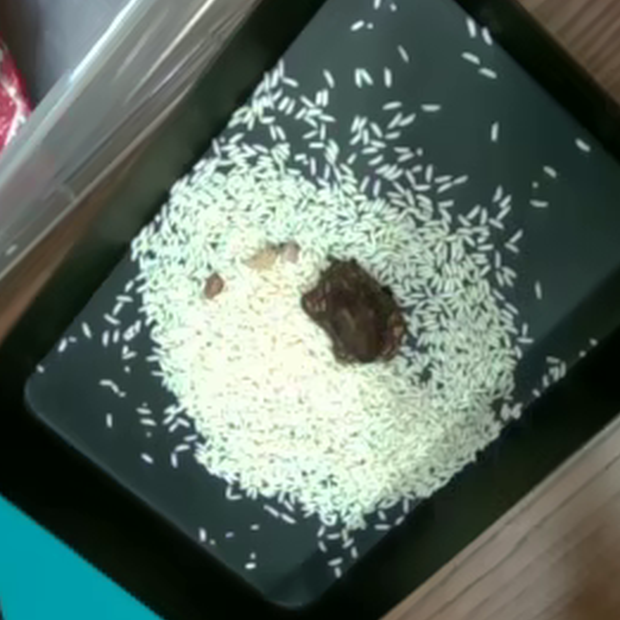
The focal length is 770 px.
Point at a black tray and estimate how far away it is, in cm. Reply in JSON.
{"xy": [269, 609], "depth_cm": 36.7}
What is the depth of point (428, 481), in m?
0.34
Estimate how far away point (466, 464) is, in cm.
33.5
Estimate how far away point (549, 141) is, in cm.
28.8
